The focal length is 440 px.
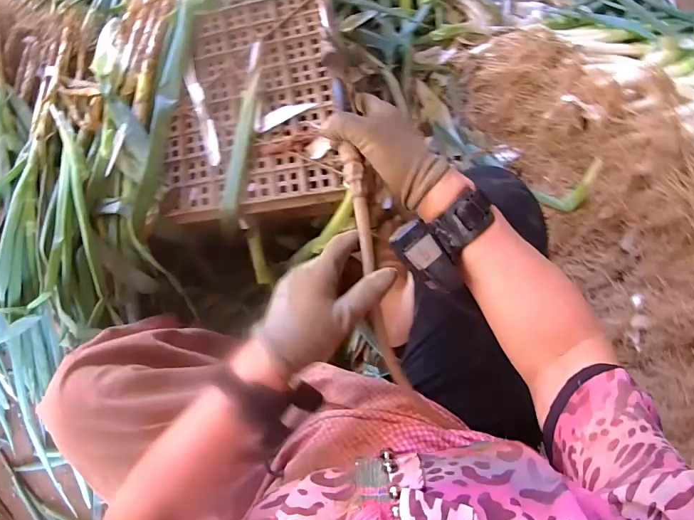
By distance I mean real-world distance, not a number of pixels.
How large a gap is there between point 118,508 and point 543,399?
0.383m

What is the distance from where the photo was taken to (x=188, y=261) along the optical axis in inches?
31.16

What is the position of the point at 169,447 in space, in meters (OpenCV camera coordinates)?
(-0.135, 0.155, 0.311)

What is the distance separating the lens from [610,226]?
2.353 ft

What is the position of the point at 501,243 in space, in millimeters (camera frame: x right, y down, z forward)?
(134, -12, 360)

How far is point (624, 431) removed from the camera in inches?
9.04

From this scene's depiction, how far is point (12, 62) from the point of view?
0.677 metres

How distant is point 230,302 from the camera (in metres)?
0.922

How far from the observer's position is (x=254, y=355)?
35.7 cm

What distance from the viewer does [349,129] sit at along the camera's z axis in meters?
0.381

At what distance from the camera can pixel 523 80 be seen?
82.5 centimetres

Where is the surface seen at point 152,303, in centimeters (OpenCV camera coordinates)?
(-35.5, 8.4, 75.1)

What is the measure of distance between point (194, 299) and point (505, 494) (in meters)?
0.729

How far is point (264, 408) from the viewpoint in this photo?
1.149 feet
